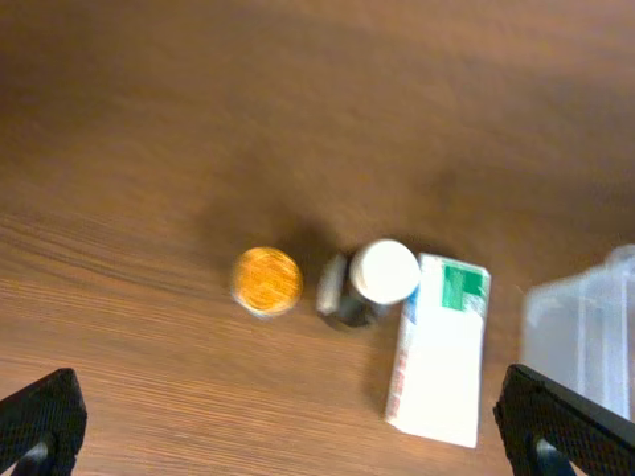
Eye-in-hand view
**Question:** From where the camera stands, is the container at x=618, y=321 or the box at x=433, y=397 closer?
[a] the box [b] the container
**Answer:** b

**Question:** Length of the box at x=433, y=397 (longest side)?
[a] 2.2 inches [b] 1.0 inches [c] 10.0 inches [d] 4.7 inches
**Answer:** d

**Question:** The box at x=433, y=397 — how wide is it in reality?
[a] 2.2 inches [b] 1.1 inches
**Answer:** a

